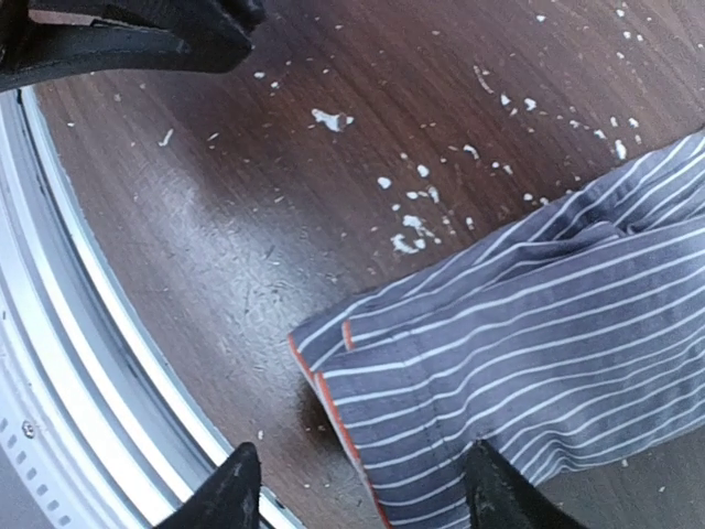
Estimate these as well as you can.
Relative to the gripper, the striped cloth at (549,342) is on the right.
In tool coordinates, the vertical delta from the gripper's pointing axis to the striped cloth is 3 cm up.
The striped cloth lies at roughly 9 cm from the camera.
